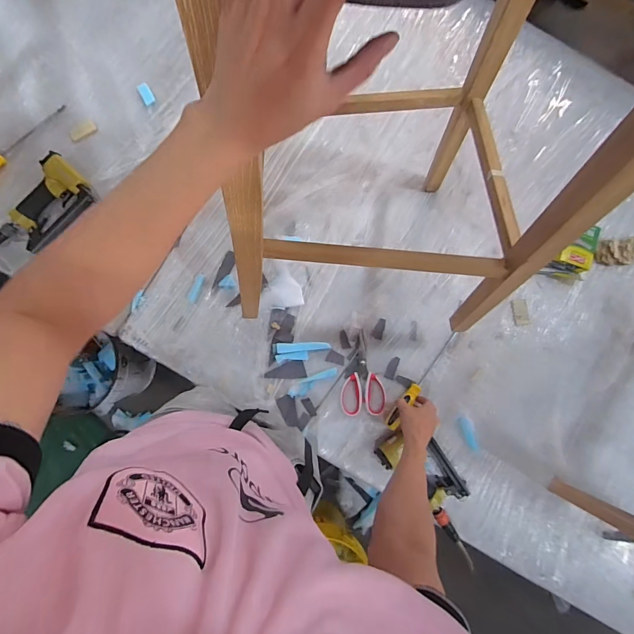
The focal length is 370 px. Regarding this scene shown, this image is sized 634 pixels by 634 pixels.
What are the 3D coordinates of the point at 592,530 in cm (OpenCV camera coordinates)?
(63.0, 48.8, 84.9)

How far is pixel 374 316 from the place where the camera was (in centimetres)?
84.8

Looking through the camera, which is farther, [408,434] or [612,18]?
[612,18]

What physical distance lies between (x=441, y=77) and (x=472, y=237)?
39.0 centimetres

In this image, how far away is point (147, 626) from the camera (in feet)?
0.549

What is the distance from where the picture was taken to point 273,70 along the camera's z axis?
0.227 meters

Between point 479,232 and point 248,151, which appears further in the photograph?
point 479,232

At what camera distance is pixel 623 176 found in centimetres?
34.8

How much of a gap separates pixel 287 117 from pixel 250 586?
0.969 ft

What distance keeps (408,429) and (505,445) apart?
300mm

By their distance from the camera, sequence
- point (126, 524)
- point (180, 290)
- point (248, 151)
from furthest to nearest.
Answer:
point (180, 290) > point (248, 151) > point (126, 524)

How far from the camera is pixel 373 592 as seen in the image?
0.890 feet

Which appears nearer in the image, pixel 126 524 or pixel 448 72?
pixel 126 524

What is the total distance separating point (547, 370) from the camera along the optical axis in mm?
871

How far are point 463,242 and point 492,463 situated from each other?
0.515 metres

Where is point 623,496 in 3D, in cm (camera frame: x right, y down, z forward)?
(69.8, 40.7, 84.5)

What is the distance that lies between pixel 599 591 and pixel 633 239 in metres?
0.821

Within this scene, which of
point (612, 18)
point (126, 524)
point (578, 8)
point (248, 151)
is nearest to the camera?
point (126, 524)

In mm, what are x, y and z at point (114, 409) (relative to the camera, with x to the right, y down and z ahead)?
(-743, 337, 1353)

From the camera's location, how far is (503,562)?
84.3 centimetres

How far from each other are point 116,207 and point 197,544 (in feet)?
0.793

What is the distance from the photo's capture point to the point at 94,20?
0.827 m

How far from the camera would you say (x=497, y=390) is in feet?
2.811
